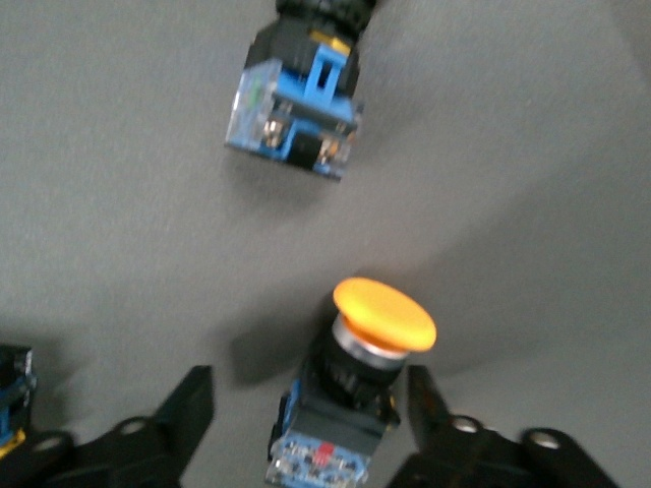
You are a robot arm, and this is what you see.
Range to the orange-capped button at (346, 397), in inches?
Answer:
About 5.5 in.
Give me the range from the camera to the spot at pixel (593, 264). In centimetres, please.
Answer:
About 16.0 cm.
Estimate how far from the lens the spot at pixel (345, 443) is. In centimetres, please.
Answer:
About 14.0 cm.
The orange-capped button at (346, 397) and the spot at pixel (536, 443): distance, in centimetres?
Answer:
About 6.2 cm.
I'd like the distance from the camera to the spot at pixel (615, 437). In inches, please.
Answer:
About 7.0 in.
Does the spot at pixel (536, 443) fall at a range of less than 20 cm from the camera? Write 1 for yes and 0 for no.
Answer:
1
